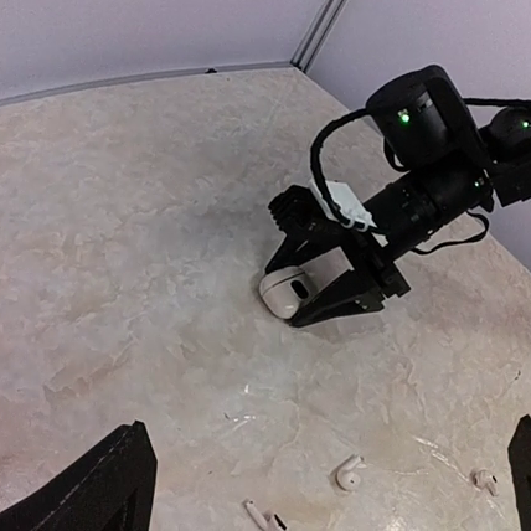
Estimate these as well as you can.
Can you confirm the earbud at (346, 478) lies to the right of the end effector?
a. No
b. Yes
b
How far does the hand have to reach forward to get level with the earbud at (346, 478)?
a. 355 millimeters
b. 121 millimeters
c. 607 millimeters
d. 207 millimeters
b
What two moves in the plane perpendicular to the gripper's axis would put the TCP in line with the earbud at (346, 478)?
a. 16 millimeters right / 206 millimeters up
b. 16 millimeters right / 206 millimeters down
b
